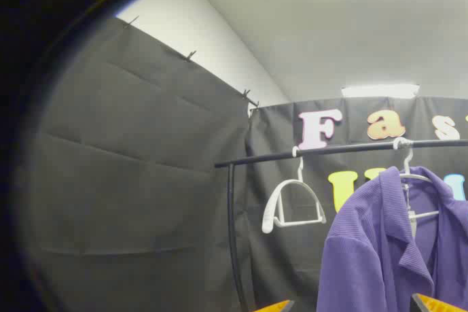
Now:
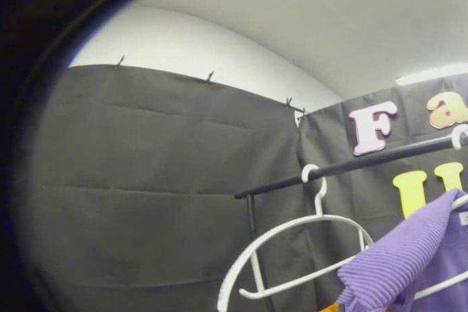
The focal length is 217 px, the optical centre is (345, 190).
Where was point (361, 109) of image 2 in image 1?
[310, 111]
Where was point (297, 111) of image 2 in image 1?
[250, 104]
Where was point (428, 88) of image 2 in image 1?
[372, 104]
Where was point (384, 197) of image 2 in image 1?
[318, 189]
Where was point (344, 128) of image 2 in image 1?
[292, 126]
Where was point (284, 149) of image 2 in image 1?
[234, 136]
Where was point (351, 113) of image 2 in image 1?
[301, 114]
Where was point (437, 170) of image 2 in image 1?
[366, 172]
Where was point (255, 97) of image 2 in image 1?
[220, 82]
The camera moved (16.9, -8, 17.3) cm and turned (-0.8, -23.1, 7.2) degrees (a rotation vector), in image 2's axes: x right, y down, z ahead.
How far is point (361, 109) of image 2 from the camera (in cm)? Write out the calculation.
In image 1: (310, 111)
Lens distortion: too large to triangulate
Estimated depth ≈ 138.1 cm
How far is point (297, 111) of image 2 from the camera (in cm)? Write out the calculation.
In image 1: (250, 104)
Lens distortion: too large to triangulate
Estimated depth ≈ 169.0 cm
